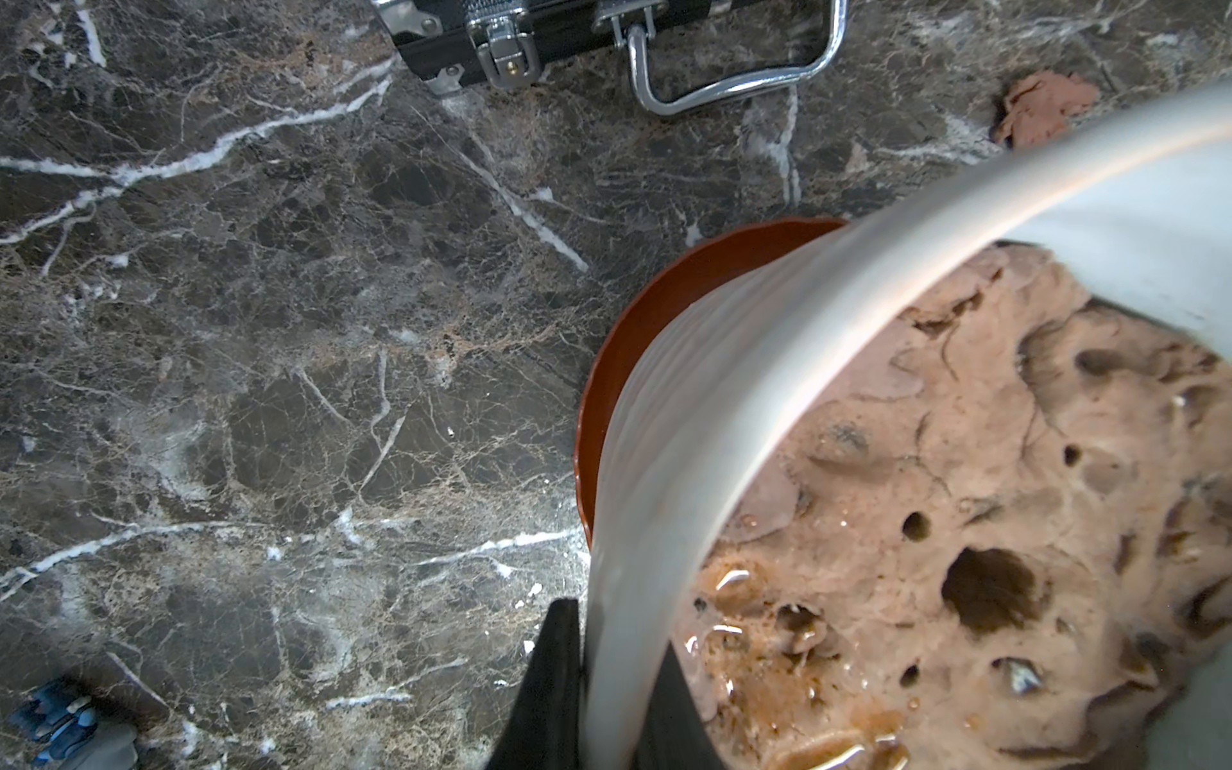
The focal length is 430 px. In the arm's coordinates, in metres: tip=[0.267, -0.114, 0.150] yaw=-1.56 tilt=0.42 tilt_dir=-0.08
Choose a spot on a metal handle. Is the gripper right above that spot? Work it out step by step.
Metal handle: at (733, 86)
Spot straight below the gripper: (596, 465)
Offset right in the image ≈ 0.069 m
Offset up in the image ≈ 0.174 m
Image right, in the arm's axes = (cos(yaw), sin(yaw)) = (cos(-1.56), sin(-1.56)) = (0.011, -1.000)
Image up, in the arm's axes = (-sin(yaw), cos(yaw)) = (1.000, 0.011)
Move = offset right * image right + offset up * image up = 0.069 * (0.011, -1.000) + 0.174 * (1.000, 0.011) = (0.175, -0.067) m
Target = tip + move = (0.267, -0.114) + (0.175, -0.067) = (0.442, -0.181) m
Length of the move = sqrt(0.175^2 + (-0.067)^2) = 0.187 m
Lined up (within 0.02 m)? 0.187 >= 0.02, so no
